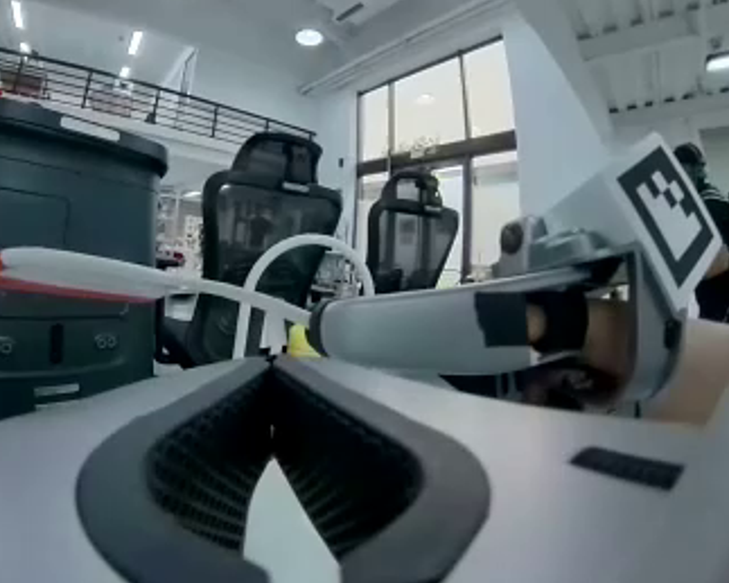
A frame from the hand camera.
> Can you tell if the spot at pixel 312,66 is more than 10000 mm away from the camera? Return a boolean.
false
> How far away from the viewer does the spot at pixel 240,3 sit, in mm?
roughly 3992 mm
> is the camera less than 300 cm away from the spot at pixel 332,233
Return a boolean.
true
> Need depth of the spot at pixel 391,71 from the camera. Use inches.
roughly 219.9 in
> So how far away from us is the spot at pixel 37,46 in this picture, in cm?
roughly 275.5 cm
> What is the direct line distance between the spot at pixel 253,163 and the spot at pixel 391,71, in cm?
roughly 601.4 cm
